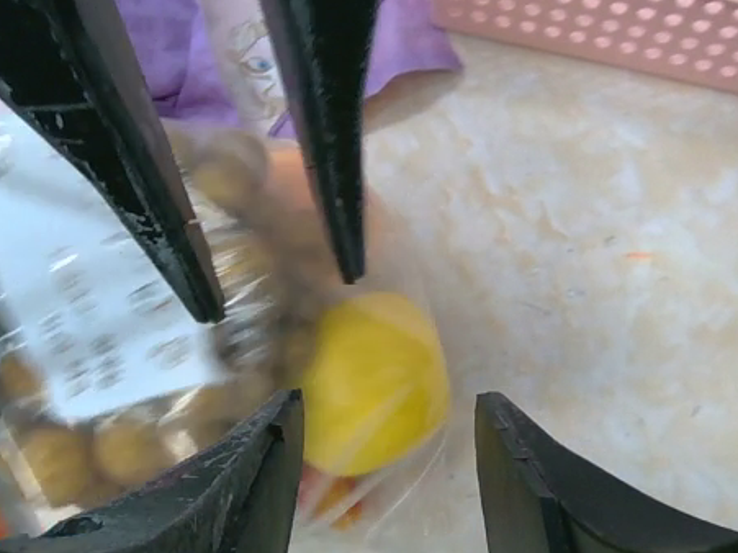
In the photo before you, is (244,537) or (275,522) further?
(275,522)

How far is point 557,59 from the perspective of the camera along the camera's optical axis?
0.40 meters

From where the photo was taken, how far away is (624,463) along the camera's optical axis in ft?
1.08

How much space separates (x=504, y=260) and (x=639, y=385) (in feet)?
0.33

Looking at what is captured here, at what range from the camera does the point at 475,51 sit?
0.41 m

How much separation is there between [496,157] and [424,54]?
0.244 feet

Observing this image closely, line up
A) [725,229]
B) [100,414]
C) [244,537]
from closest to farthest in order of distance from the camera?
[244,537], [100,414], [725,229]

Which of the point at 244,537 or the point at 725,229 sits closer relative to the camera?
the point at 244,537

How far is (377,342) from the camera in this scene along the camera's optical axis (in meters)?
0.24

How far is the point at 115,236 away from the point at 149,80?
210 mm

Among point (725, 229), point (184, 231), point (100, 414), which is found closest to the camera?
point (184, 231)

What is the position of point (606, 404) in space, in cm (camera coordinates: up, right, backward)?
(-7.0, 12.9, -33.9)

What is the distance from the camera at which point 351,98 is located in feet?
0.33

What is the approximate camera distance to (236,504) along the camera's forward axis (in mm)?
88

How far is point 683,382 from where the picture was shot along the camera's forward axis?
339mm

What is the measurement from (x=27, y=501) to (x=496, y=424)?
158 mm

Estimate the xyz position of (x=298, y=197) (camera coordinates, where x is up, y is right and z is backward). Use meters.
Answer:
(0.028, -0.025, -0.235)

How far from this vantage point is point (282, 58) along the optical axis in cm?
10.0

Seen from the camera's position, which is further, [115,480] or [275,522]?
[115,480]

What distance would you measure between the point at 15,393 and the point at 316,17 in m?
0.16

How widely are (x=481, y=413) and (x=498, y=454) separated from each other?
0.02 metres

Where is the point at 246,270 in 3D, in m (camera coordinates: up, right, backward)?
(0.002, -0.037, -0.201)

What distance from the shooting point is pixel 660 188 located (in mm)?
371
